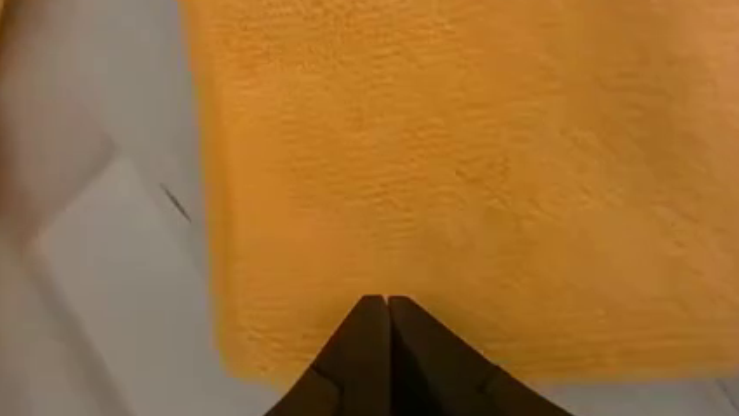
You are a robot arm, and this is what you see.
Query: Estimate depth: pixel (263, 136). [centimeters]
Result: 12.5 cm
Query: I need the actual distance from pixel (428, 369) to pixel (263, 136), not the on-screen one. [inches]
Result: 2.7 in
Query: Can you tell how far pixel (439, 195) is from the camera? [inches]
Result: 4.6 in
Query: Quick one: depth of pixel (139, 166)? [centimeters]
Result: 14.1 cm
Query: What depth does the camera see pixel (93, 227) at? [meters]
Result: 0.146 m
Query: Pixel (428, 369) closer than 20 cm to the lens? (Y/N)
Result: Y
